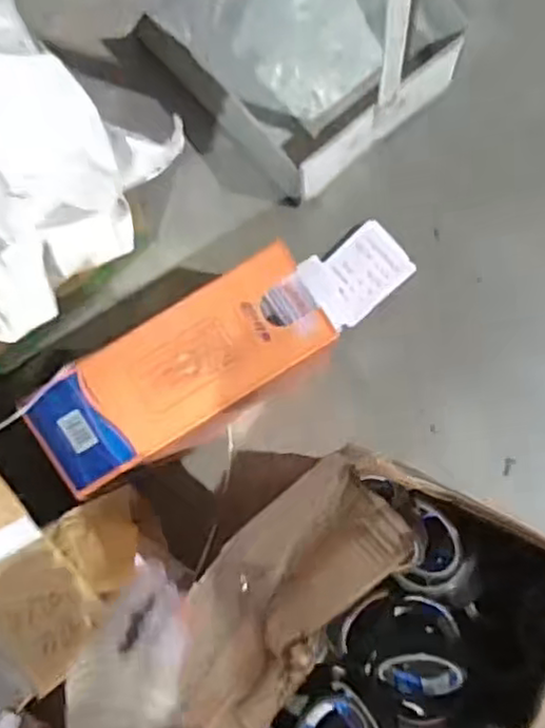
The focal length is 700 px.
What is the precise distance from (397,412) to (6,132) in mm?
493

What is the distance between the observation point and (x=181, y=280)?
0.932 metres

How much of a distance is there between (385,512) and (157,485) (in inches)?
19.64

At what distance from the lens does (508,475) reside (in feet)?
2.841

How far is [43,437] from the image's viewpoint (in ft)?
2.410

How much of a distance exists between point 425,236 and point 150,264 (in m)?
0.339

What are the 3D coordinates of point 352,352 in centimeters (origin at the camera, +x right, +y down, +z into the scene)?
(10.0, -0.5, 87.3)

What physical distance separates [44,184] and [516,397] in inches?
22.98

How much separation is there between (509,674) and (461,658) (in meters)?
0.054

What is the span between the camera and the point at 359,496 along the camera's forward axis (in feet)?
1.858

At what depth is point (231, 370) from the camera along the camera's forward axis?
2.469 ft

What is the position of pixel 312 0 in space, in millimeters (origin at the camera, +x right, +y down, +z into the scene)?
(55, -412, 961)

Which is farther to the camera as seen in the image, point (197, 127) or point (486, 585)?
point (197, 127)

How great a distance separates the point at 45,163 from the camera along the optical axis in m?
0.603

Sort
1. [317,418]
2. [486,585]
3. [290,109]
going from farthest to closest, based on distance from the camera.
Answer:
[290,109]
[317,418]
[486,585]

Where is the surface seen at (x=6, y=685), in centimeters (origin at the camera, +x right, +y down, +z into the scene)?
(-22.7, 27.5, 57.1)

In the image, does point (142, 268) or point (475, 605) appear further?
point (142, 268)

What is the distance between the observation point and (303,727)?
2.119 feet

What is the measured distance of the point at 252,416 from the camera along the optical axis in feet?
2.876

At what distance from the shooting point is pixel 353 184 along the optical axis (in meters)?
0.926

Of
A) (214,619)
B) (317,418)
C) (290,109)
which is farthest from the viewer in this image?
(290,109)

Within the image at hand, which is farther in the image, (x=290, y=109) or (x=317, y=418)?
(x=290, y=109)

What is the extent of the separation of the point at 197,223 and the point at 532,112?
46.0 cm
